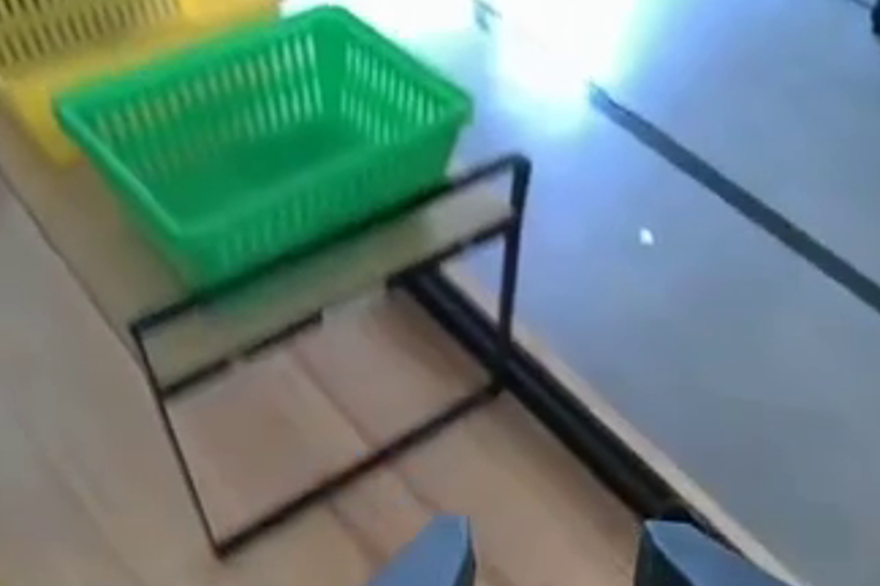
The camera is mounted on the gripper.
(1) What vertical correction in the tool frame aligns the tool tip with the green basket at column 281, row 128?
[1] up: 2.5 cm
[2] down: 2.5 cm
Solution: 1
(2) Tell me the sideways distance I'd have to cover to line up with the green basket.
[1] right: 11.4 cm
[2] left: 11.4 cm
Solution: 2
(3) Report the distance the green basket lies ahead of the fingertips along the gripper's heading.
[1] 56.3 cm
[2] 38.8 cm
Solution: 2
